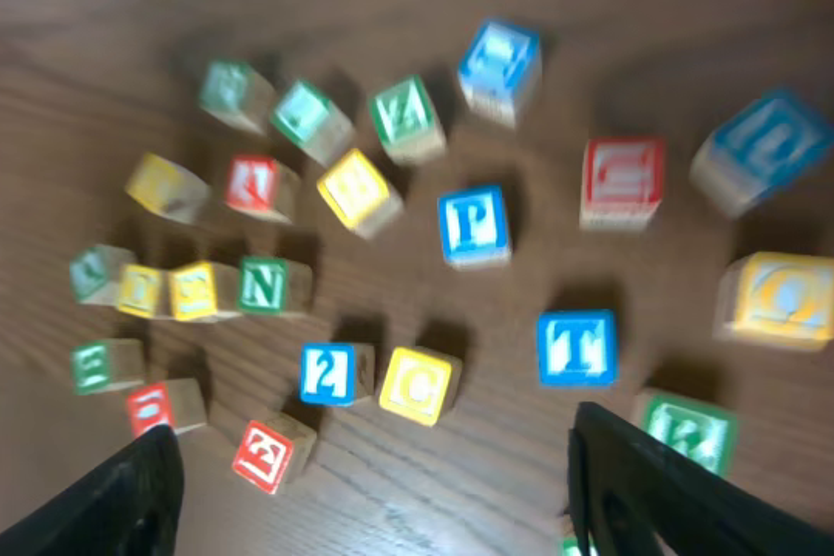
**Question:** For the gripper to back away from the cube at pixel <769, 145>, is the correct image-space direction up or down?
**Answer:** Down.

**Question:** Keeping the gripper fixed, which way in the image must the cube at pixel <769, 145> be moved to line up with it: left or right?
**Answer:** Left.

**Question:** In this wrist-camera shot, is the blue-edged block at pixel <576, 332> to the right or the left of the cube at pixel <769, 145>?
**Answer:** Left.

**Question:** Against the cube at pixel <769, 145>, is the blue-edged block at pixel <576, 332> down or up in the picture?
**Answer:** Down.

